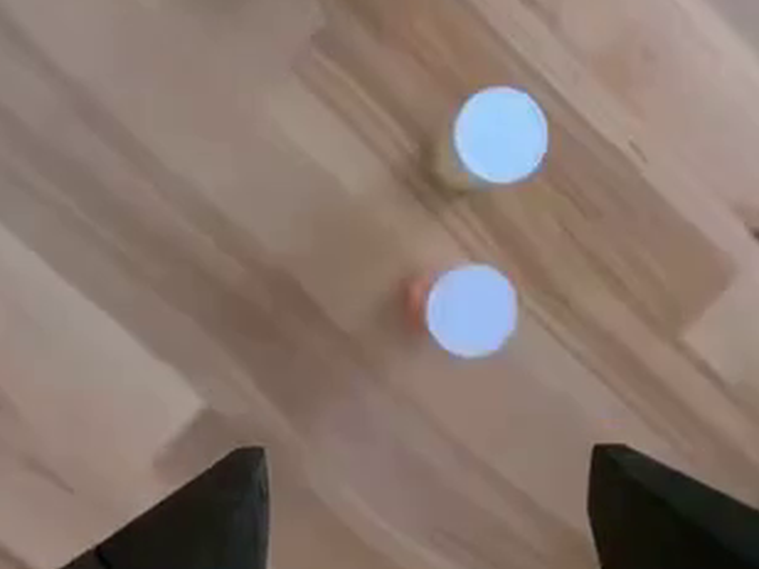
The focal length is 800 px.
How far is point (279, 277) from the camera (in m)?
0.28
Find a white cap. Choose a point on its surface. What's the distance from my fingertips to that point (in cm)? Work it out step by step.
Where the fingertips would meet: at (442, 478), depth ~ 10.9 cm
White cap: at (474, 306), depth ~ 21.8 cm
Ahead = object depth - fingertip depth = 21.8 - 10.9 = 10.9 cm
Right of the fingertips ~ 1.9 cm
Down from the fingertips ~ -2.8 cm
Distance = sqrt(ahead**2 + right**2 + down**2) = sqrt(10.9**2 + 1.9**2 + (-2.8)**2) = 11.4 cm
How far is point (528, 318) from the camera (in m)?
0.28
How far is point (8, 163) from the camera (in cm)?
26.7
